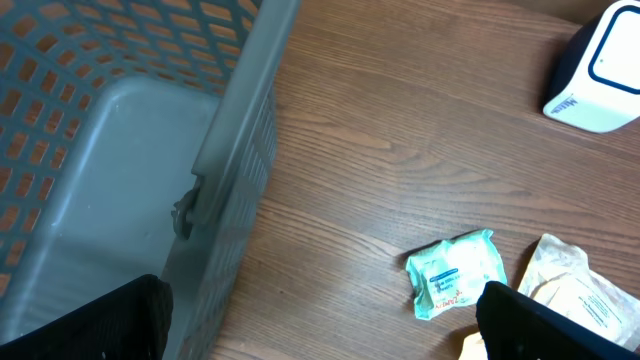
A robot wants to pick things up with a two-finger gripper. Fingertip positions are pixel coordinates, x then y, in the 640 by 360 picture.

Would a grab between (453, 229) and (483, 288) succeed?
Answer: Yes

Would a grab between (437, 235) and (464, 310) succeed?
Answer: Yes

